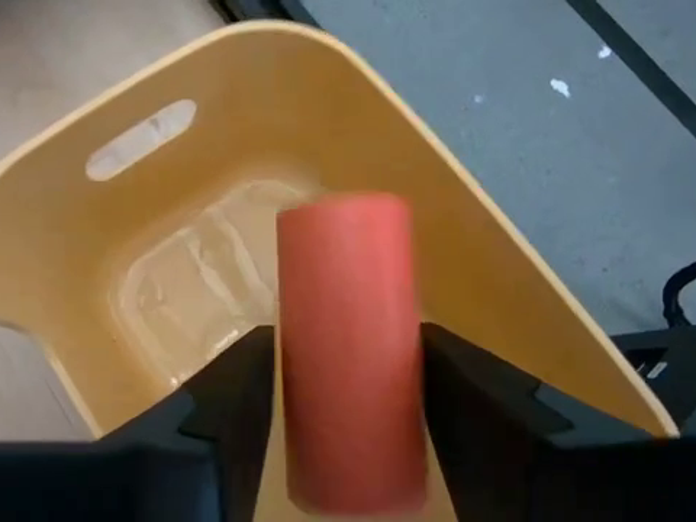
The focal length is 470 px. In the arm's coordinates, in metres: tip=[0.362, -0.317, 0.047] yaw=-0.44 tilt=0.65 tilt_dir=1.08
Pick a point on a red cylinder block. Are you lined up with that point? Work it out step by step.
Red cylinder block: pixel (348, 348)
Where the gripper would land, going straight down: (347, 342)
Offset right in the picture: about -0.003 m
Offset up in the picture: about -0.004 m
Picture right, in the arm's axes = (cos(yaw), sin(yaw)) = (cos(-0.44), sin(-0.44)) = (0.905, -0.426)
Picture up, in the arm's axes = (-sin(yaw), cos(yaw)) = (0.426, 0.905)
Move = offset right * picture right + offset up * picture up = -0.003 * (0.905, -0.426) + (-0.004) * (0.426, 0.905) = (-0.004, -0.002) m
Goal = tip + move = (0.362, -0.317) + (-0.004, -0.002) = (0.358, -0.319) m
Distance to move = sqrt((-0.004)^2 + (-0.002)^2) = 0.004 m
Lined up (within 0.02 m)? 0.004 < 0.02, so yes
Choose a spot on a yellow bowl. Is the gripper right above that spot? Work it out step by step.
Yellow bowl: pixel (51, 218)
Where the gripper would land, going straight down: (347, 342)
Offset right in the picture: about -0.075 m
Offset up in the picture: about 0.031 m
Picture right, in the arm's axes = (cos(yaw), sin(yaw)) = (cos(-0.44), sin(-0.44)) = (0.905, -0.426)
Picture up, in the arm's axes = (-sin(yaw), cos(yaw)) = (0.426, 0.905)
Move = offset right * picture right + offset up * picture up = -0.075 * (0.905, -0.426) + 0.031 * (0.426, 0.905) = (-0.055, 0.060) m
Goal = tip + move = (0.362, -0.317) + (-0.055, 0.060) = (0.307, -0.257) m
Distance to move = sqrt((-0.055)^2 + 0.060^2) = 0.081 m
Lined up (within 0.02 m)? 0.081 >= 0.02, so no
